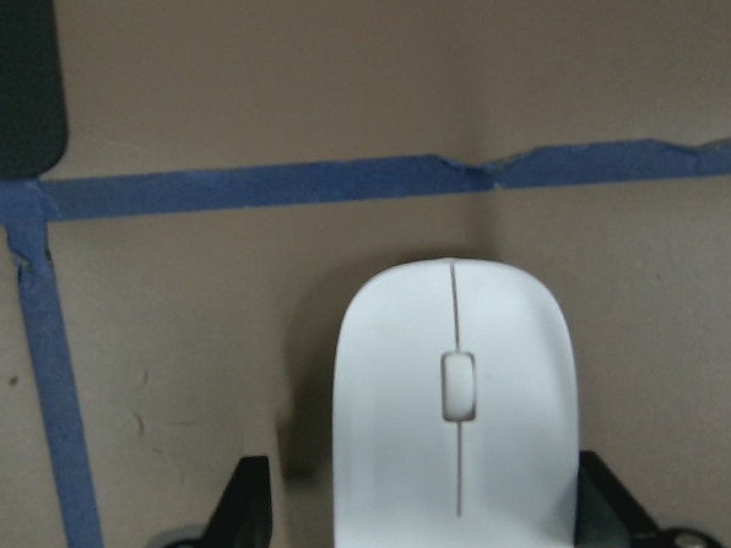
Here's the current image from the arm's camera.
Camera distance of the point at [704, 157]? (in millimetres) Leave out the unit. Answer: 143
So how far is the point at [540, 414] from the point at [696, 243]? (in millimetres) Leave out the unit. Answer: 63
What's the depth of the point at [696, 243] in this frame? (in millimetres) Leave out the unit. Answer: 148
